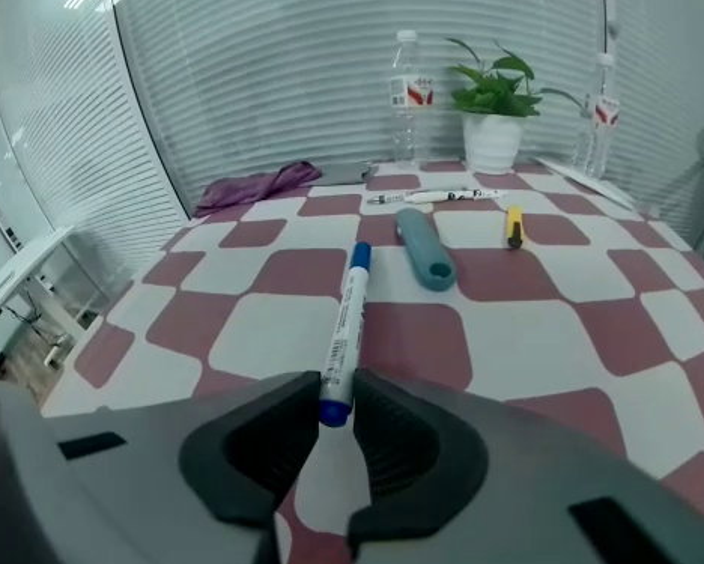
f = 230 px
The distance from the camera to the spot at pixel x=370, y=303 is 17 cm.
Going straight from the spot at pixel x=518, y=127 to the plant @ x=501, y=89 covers 6 cm.
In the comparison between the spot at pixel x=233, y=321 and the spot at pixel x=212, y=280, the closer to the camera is the spot at pixel x=233, y=321.
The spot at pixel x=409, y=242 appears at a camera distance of 20 cm.
